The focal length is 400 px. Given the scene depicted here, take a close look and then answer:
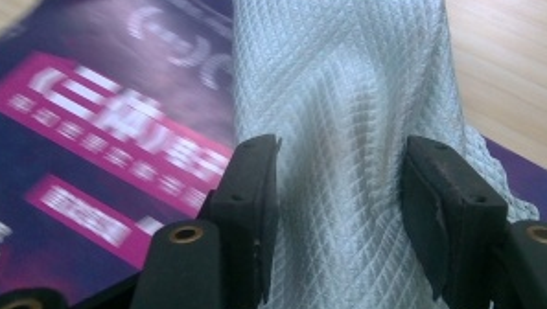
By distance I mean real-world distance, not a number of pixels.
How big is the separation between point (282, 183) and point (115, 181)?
56 millimetres

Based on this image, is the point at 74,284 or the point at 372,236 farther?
the point at 74,284

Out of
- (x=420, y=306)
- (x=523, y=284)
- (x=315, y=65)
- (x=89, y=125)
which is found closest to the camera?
(x=523, y=284)

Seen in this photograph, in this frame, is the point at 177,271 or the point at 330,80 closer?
the point at 177,271

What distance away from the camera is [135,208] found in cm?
11.9

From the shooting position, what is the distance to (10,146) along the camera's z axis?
132 millimetres

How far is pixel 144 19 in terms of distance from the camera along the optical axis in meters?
0.150

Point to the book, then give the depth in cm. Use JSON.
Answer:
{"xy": [80, 133], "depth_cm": 13.1}

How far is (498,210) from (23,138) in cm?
13.6

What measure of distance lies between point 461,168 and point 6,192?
0.126 m

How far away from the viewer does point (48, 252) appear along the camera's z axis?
0.115 m

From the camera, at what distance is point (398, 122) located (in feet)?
0.301

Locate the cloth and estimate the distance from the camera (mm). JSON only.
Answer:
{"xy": [337, 39], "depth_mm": 102}

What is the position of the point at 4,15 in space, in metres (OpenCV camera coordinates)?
(-0.113, -0.059, 0.176)

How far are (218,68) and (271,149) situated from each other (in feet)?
0.197

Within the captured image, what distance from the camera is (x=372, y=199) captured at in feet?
0.286

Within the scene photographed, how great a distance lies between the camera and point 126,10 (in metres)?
0.154

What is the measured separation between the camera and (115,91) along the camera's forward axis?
138mm

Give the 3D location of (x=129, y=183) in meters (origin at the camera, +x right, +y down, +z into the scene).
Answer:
(-0.042, 0.008, 0.123)
